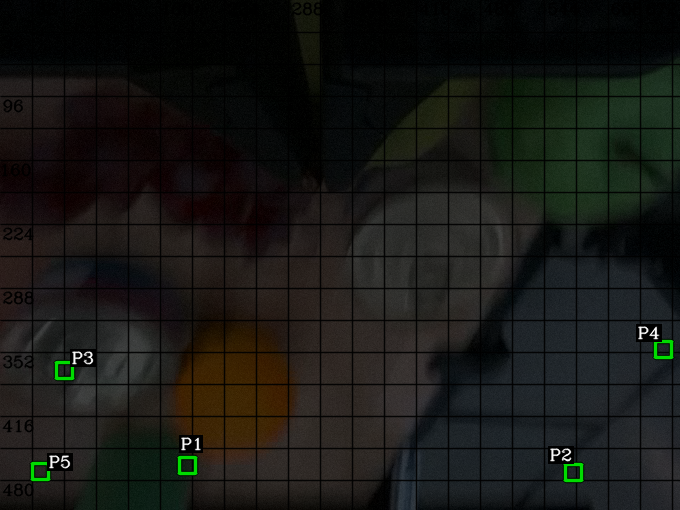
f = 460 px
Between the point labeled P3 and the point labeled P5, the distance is 204 millimeters.
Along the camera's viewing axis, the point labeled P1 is 356 millimeters out.
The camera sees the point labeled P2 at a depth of 2337 millimeters.
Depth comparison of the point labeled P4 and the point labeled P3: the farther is the point labeled P4.
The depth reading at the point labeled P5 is 377 millimeters.
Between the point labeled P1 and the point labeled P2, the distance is 2594 millimeters.
